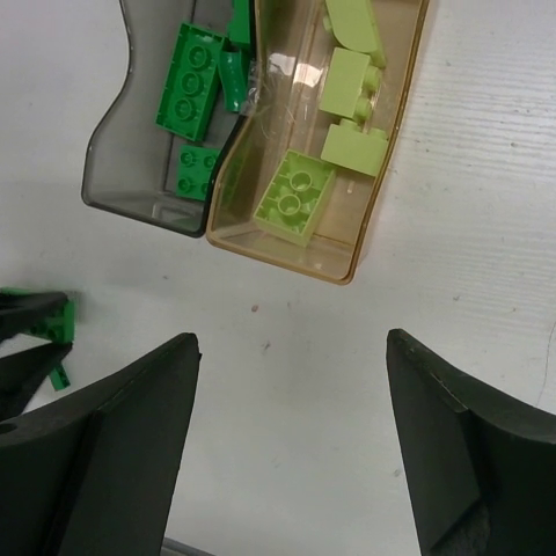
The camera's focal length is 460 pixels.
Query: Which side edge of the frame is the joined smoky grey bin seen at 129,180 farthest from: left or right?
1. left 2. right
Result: 2
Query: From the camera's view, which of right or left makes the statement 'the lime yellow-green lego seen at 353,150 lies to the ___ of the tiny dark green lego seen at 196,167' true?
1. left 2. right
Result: 2
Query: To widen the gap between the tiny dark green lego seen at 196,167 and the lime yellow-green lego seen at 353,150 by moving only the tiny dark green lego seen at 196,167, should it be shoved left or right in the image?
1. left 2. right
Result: 1
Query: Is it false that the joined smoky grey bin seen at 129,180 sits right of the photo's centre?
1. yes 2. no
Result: 1
